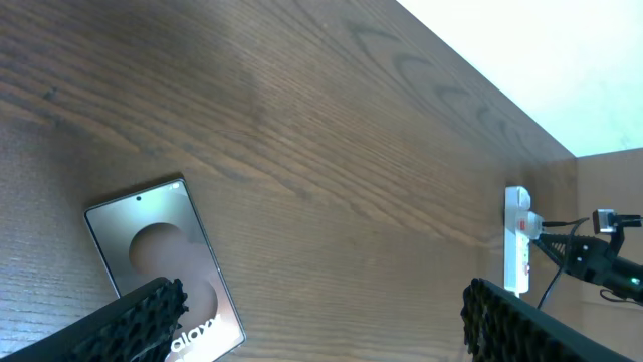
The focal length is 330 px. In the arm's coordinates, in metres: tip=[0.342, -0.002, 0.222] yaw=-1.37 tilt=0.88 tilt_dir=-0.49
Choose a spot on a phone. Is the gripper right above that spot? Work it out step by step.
Phone: at (146, 225)
Where the gripper would land: (157, 258)
Gap right in the picture ≈ -0.011 m
Gap up in the picture ≈ 0.027 m
Picture right, in the arm's axes = (cos(yaw), sin(yaw)) = (cos(-1.37), sin(-1.37)) = (0.199, -0.980)
Picture up, in the arm's axes = (-sin(yaw), cos(yaw)) = (0.980, 0.199)
Move = gap right * picture right + gap up * picture up = -0.011 * (0.199, -0.980) + 0.027 * (0.980, 0.199) = (0.024, 0.016) m
Target = tip + move = (0.342, -0.002) + (0.024, 0.016) = (0.366, 0.014) m
Distance to move = sqrt(0.024^2 + 0.016^2) = 0.029 m
Lined up (within 0.02 m)? 0.029 >= 0.02, so no
